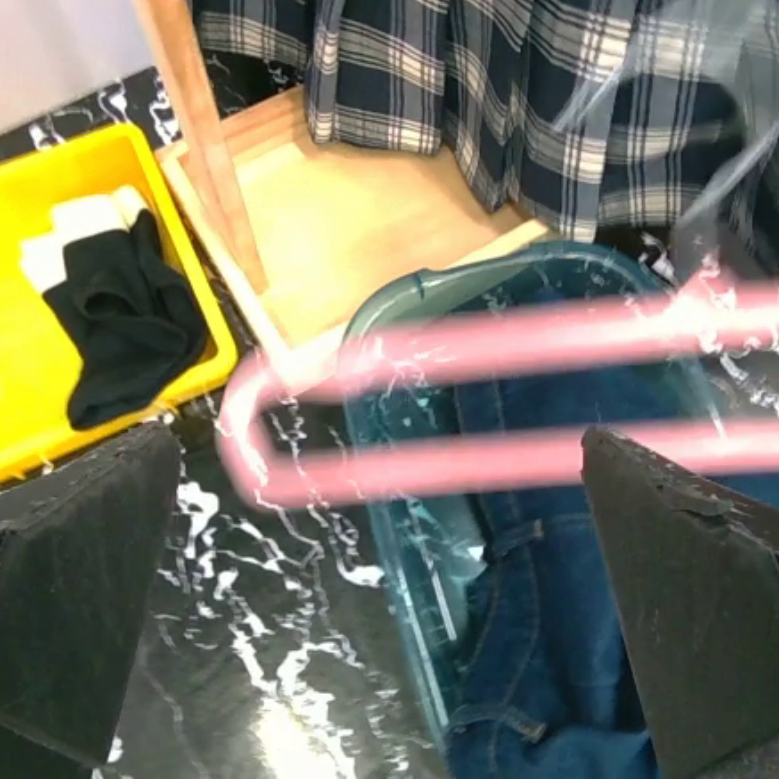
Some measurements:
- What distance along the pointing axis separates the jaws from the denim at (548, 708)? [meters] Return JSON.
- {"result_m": 0.020}
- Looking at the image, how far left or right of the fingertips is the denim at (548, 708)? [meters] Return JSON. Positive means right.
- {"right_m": 0.088}
